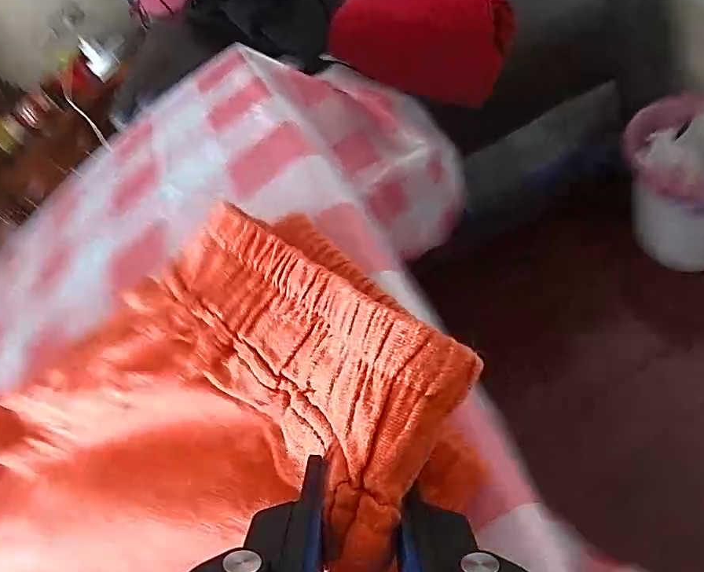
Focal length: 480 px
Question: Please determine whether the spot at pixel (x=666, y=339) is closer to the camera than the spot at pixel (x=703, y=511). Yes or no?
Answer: No.

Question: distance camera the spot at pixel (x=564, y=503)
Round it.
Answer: Approximately 61 centimeters.

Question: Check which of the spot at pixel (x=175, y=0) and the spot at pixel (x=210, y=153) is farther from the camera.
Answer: The spot at pixel (x=175, y=0).

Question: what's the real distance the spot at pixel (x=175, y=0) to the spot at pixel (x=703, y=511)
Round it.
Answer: Approximately 129 centimeters.

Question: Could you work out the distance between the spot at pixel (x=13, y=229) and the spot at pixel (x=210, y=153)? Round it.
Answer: Approximately 117 centimeters.

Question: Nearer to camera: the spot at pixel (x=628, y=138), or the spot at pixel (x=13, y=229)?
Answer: The spot at pixel (x=628, y=138).

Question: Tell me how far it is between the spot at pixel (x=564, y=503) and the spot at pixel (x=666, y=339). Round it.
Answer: Approximately 32 centimeters.

